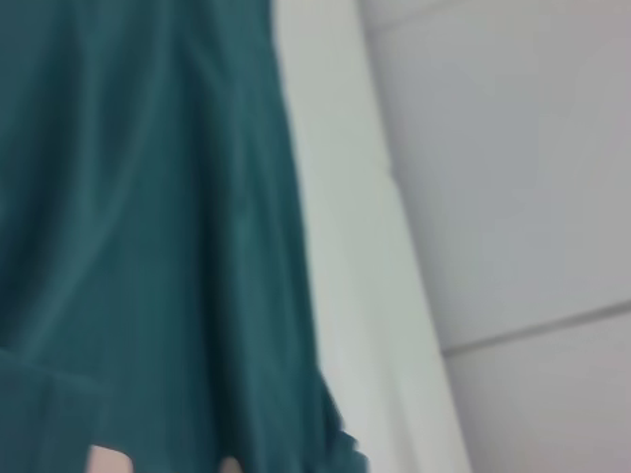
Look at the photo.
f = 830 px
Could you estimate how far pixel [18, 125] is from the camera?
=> 30.0 cm
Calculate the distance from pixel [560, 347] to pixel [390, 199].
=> 22.5 cm
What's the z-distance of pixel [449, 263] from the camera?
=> 89.6 cm
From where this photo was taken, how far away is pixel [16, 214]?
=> 27.8 cm
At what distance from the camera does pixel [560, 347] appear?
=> 84.6 cm
